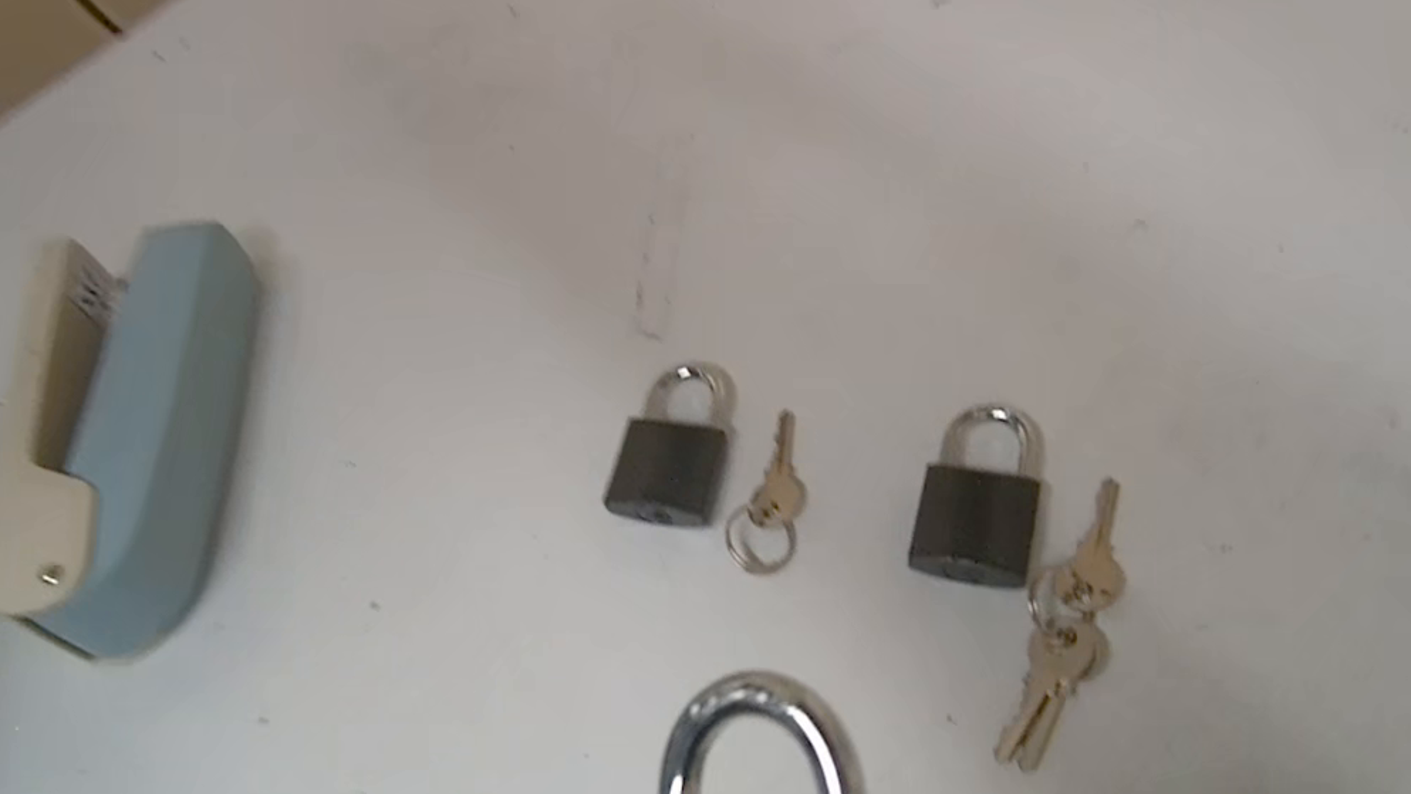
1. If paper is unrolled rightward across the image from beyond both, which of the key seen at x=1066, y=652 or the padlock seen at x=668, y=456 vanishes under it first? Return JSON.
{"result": "the padlock"}
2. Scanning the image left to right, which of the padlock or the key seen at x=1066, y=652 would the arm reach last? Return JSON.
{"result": "the key"}
